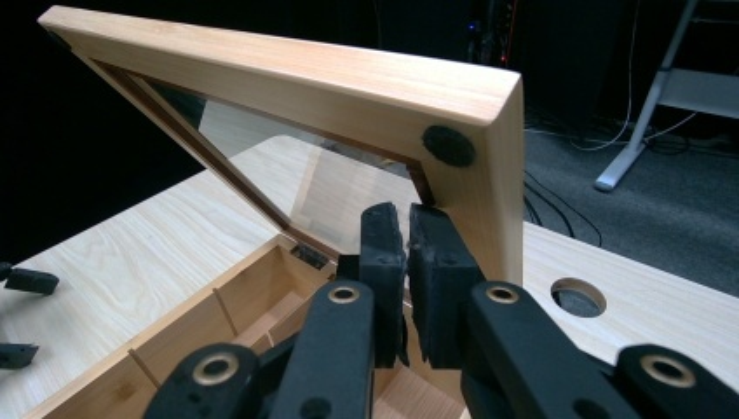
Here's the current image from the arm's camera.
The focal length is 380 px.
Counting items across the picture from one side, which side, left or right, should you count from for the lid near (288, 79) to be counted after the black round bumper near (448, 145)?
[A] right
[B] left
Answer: [A]
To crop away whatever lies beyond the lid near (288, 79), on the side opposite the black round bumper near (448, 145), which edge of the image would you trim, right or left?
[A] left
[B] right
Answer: [A]
